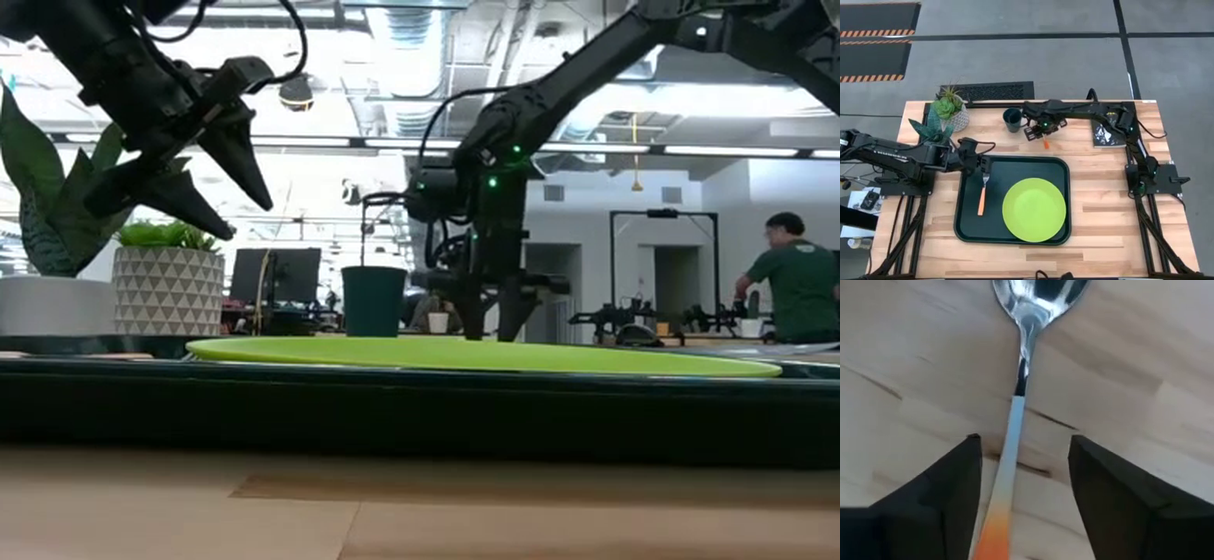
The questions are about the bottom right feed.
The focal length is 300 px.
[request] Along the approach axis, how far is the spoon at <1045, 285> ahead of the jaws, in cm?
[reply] 1.4 cm
